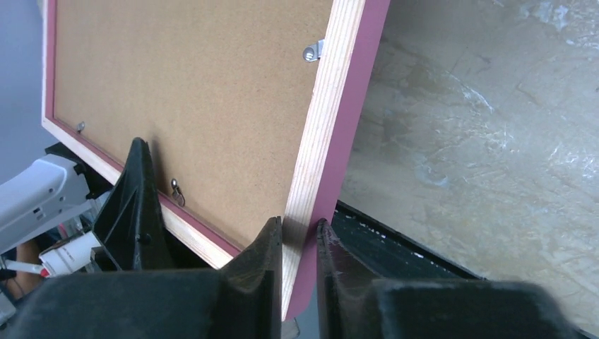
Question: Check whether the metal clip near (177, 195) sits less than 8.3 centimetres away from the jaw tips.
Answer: no

